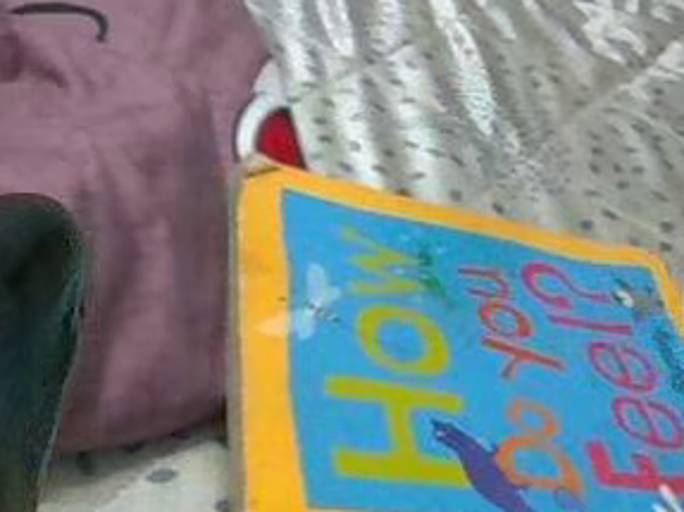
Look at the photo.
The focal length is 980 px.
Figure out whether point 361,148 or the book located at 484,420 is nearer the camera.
The book located at 484,420
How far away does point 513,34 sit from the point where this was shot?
Approximately 546 mm
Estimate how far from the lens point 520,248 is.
Approximately 374 mm
